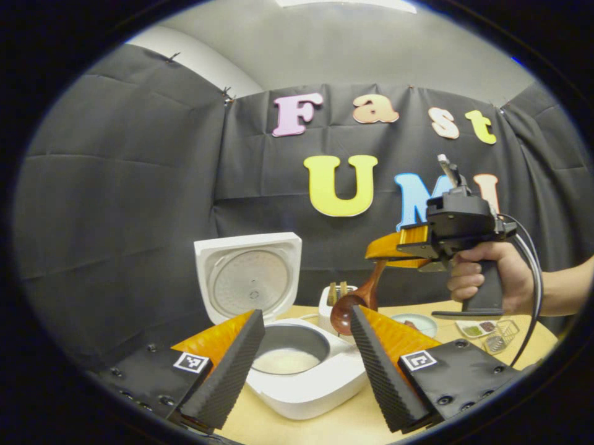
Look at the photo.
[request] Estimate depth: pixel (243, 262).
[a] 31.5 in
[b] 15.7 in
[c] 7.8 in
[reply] [b] 15.7 in
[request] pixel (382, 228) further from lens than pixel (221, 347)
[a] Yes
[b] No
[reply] [a] Yes
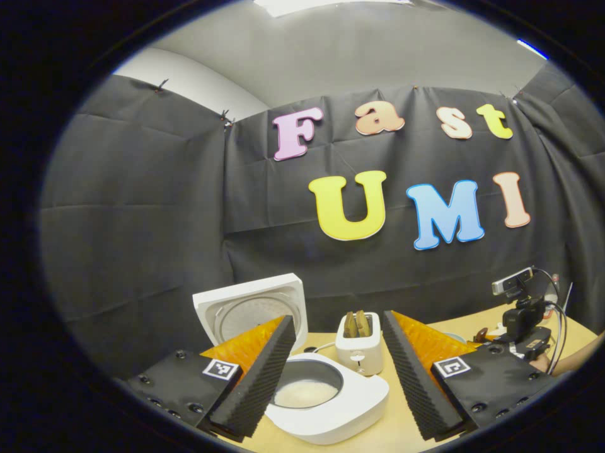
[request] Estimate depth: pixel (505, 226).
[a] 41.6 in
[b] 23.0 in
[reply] [b] 23.0 in
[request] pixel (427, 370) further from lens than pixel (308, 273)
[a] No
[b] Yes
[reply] [a] No
